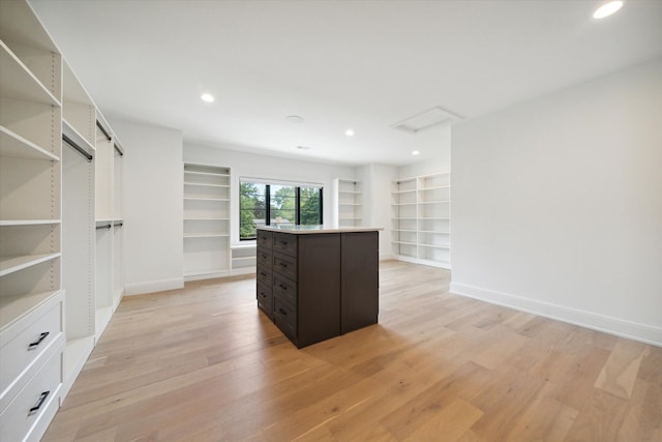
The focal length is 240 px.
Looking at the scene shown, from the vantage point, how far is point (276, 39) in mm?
1910

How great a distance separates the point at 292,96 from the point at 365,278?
2.22m

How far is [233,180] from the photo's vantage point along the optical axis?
488 centimetres

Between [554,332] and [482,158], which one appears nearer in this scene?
[554,332]

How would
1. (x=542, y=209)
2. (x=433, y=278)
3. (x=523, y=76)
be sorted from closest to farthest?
1. (x=523, y=76)
2. (x=542, y=209)
3. (x=433, y=278)

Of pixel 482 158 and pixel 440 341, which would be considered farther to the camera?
pixel 482 158

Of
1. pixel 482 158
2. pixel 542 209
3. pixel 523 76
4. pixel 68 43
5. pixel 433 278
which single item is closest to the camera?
pixel 68 43

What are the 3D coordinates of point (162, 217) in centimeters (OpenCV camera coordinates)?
(-262, -5, 379)

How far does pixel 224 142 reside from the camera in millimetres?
4465

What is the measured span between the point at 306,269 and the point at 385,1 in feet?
6.61

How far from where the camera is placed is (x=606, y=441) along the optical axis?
123 cm

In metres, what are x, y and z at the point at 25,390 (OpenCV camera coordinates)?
(-1.45, 0.80, 1.15)

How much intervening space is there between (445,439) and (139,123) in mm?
4847

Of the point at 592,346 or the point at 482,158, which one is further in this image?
the point at 482,158

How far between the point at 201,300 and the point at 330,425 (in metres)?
2.69

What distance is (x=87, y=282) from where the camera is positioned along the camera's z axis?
6.91 ft

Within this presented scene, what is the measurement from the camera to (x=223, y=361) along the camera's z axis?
1908 mm

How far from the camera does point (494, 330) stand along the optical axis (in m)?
2.43

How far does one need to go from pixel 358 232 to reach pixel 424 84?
1708mm

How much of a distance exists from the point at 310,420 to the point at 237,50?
107 inches

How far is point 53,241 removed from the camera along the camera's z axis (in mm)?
1499

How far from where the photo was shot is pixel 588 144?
2506 millimetres

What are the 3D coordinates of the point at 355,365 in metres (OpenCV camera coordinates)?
(0.18, 1.10, 1.84)
